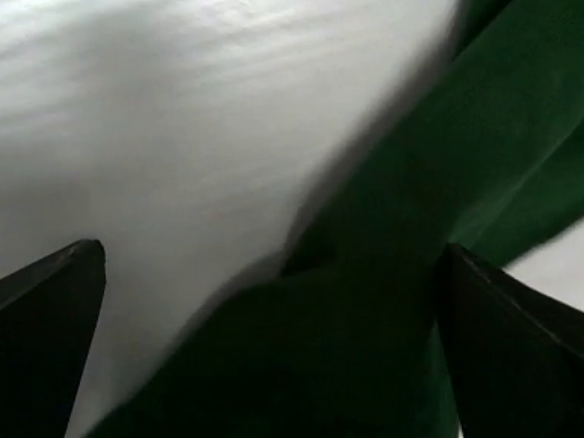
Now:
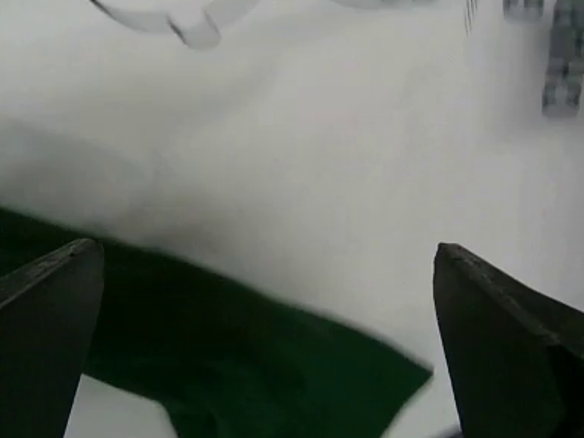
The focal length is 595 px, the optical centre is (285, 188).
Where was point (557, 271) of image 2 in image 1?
out of view
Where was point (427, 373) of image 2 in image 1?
out of view
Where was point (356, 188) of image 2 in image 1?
out of view
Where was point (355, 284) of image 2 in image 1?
out of view
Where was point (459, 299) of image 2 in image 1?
on the gripper
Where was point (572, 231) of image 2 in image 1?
out of view
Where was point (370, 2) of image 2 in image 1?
out of view
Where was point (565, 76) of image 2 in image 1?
out of view
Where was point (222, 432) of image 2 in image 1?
out of view
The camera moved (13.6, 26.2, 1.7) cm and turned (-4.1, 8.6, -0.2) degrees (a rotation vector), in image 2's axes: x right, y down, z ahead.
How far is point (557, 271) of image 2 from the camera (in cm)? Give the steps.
Match in image 1: out of view, so can't triangulate
Estimated depth ≈ 39.6 cm
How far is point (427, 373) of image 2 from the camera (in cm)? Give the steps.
Match in image 1: out of view, so can't triangulate
Estimated depth ≈ 37.2 cm
